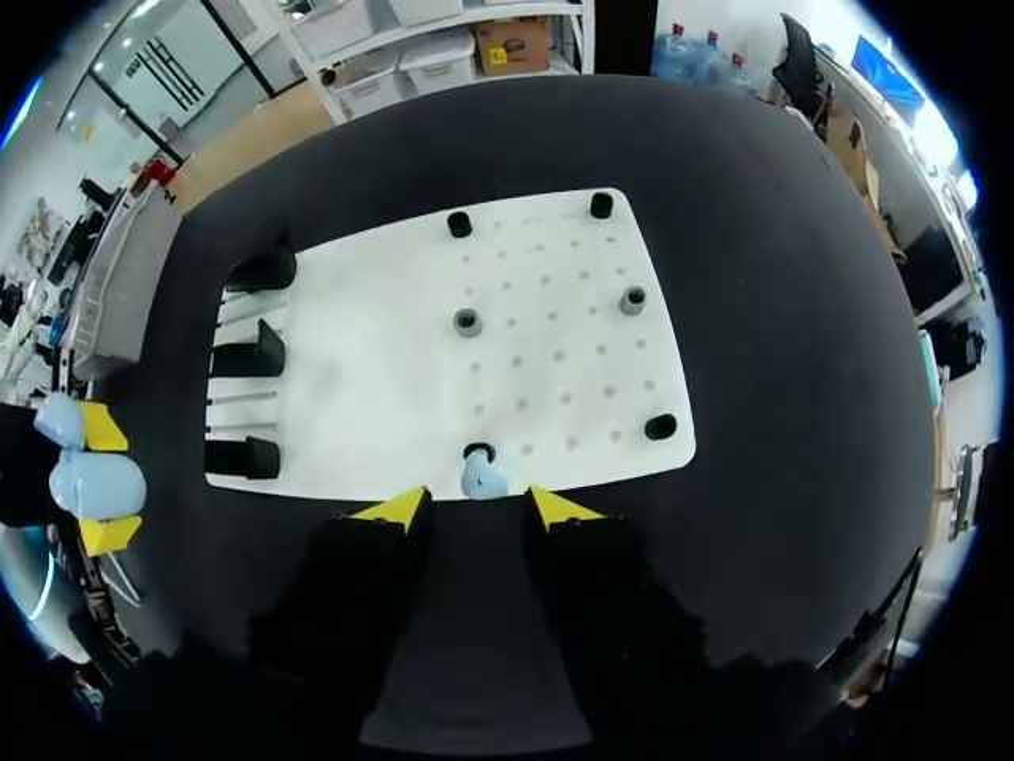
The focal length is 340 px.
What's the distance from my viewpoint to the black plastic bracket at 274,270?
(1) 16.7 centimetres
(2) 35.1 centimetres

1

